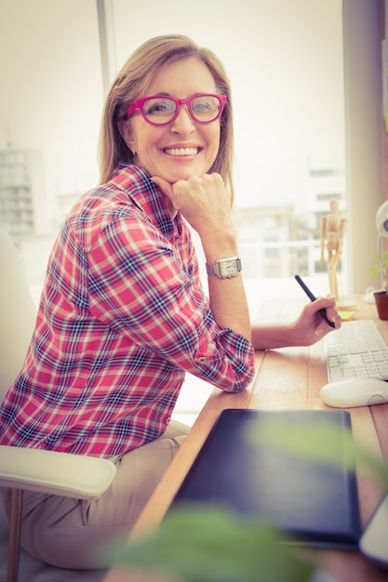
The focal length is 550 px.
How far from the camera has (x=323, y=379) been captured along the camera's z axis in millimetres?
1075

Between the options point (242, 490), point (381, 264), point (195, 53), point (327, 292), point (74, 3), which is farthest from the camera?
point (74, 3)

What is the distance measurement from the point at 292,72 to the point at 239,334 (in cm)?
233

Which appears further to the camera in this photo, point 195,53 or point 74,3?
point 74,3

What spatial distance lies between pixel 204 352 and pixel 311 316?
0.41 m

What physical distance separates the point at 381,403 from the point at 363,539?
451mm

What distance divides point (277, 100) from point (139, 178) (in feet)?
7.00

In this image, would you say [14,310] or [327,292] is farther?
[327,292]

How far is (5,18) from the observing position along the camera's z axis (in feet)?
10.1

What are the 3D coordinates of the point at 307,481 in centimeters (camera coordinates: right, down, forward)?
(13, 22, 62)

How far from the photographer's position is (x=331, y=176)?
9.52 feet

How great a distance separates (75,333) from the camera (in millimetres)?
1019

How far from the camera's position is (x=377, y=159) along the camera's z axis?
239 centimetres

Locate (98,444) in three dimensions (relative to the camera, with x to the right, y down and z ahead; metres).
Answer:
(-0.18, 0.29, 1.02)

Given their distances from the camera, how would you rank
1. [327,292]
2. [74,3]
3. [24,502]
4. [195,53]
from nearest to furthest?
[24,502] → [195,53] → [327,292] → [74,3]

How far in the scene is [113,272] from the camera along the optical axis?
0.93 m

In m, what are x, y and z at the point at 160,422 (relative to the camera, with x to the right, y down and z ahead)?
(-0.07, 0.27, 1.10)

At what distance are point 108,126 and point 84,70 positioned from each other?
1959 millimetres

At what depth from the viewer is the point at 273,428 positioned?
0.86ft

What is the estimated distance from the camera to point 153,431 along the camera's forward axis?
109cm

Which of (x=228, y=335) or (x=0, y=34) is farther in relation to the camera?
(x=0, y=34)

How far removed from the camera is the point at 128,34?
2.89 meters

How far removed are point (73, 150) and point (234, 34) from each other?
44.0 inches
